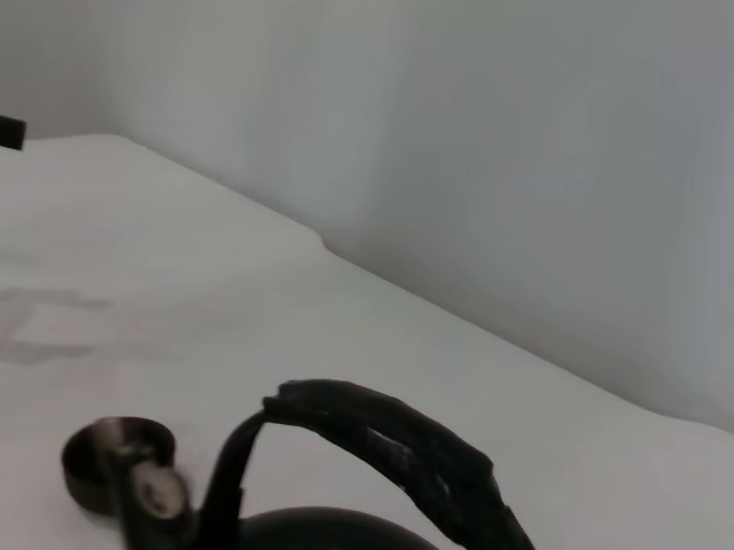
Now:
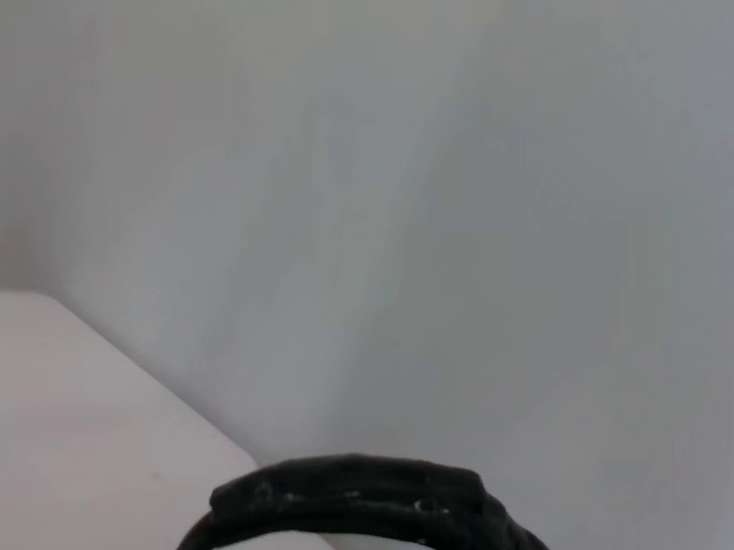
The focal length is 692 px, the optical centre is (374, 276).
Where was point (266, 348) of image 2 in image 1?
[314, 136]
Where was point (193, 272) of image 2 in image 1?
[236, 84]
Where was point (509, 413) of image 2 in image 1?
[527, 132]
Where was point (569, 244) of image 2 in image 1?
out of view
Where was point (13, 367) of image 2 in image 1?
[108, 194]
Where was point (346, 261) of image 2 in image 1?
[366, 34]
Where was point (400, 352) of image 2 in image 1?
[427, 106]
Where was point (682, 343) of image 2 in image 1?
[666, 22]
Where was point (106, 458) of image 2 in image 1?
[201, 245]
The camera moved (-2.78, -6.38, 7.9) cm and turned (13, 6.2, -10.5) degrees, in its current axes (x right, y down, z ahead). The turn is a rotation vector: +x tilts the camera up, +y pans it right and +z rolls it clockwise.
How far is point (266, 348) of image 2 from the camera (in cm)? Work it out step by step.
In image 1: (314, 136)
Lens distortion: small
Corrected for the turn = (314, 136) rotated by (-13, -6.2, 10.5) degrees = (252, 278)
Disparity in y = 278 - 348 = -70 px
Pixels from centre = 278 - 276 = 2 px
Depth = (focal length · move down - pixels from centre · move ahead) / disparity = (692 · (-6.38) - 2 · 7.9) / (-70) = (-4414.96 - 15.8) / (-70) = -4430.76 / (-70) = 63.3 cm
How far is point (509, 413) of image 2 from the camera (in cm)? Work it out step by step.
In image 1: (527, 132)
Lens distortion: small
Corrected for the turn = (527, 132) rotated by (-13, -6.2, 10.5) degrees = (457, 314)
Disparity in y = 314 - 413 = -99 px
Pixels from centre = 314 - 276 = 38 px
Depth = (focal length · move down - pixels from centre · move ahead) / disparity = (692 · (-6.38) - 38 · 7.9) / (-99) = (-4414.96 - 300.2) / (-99) = -4715.16 / (-99) = 47.6 cm
